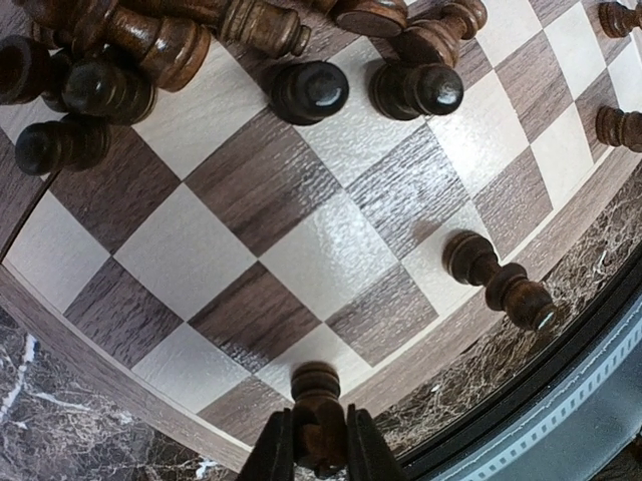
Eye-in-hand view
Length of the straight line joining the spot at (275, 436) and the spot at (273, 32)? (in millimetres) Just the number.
92

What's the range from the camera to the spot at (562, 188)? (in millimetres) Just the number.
107

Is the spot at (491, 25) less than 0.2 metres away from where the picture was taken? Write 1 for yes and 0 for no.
1

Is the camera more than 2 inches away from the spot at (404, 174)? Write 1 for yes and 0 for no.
1

